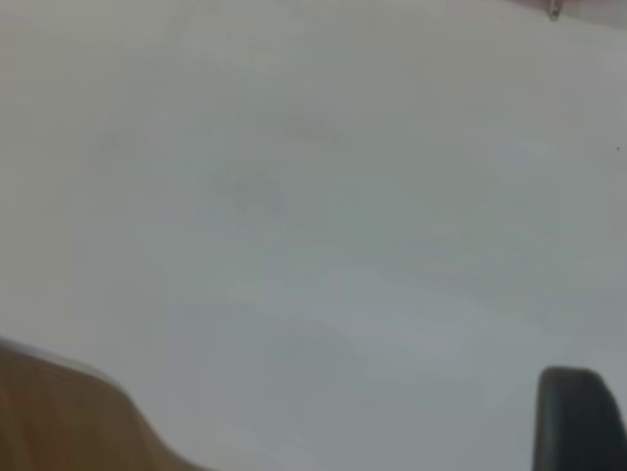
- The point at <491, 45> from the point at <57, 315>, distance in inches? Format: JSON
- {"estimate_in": 10.3}
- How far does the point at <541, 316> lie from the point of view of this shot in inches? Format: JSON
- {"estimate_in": 17.3}
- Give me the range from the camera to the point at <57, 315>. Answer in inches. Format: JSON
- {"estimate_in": 17.1}
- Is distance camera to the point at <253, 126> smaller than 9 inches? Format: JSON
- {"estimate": false}
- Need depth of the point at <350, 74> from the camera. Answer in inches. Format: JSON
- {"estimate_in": 19.3}
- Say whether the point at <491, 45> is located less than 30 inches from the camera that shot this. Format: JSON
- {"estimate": true}
